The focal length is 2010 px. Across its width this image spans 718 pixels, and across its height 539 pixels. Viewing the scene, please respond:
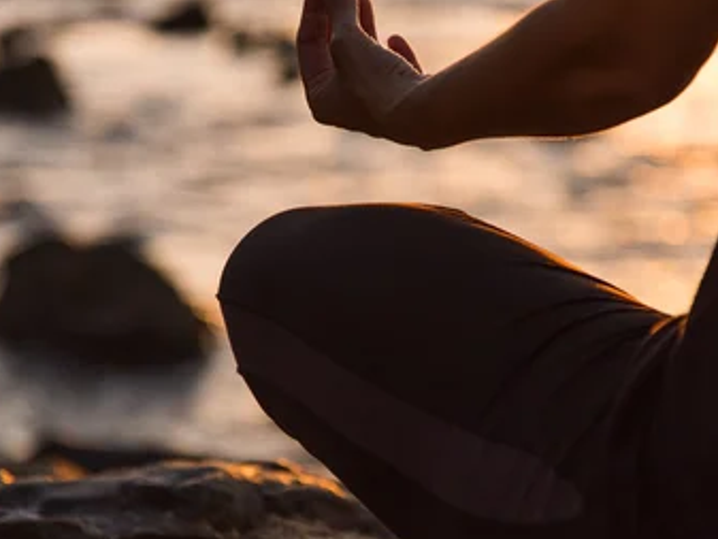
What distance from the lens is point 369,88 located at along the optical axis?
252 cm

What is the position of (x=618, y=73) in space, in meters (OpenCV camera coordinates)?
(0.28, -0.21, 2.15)

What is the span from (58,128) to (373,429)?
1759 cm

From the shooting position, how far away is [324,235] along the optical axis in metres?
2.52

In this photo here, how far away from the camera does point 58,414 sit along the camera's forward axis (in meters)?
11.9

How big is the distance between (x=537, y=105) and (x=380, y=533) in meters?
1.99

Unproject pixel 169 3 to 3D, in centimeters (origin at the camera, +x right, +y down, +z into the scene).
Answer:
(-274, -384, 2899)

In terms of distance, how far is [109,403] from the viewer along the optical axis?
12096mm

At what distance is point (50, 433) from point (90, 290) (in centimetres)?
153

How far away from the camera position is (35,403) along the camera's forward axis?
11953mm

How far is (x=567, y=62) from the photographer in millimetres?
2165

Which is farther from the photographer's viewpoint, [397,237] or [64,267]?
[64,267]

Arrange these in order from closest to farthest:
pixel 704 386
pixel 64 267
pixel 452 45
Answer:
1. pixel 704 386
2. pixel 64 267
3. pixel 452 45

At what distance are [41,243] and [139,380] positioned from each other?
110 cm

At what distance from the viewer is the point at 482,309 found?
238cm

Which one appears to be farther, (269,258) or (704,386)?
(269,258)

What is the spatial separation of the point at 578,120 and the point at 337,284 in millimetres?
396

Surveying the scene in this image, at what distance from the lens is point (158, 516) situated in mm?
3883

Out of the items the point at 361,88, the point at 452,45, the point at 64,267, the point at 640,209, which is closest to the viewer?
the point at 361,88

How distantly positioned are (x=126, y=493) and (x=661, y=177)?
13.1 metres

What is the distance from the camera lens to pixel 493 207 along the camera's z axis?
15.5 m

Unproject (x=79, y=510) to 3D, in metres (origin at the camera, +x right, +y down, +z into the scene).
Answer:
(-0.54, 0.46, 3.87)

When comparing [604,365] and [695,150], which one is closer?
[604,365]
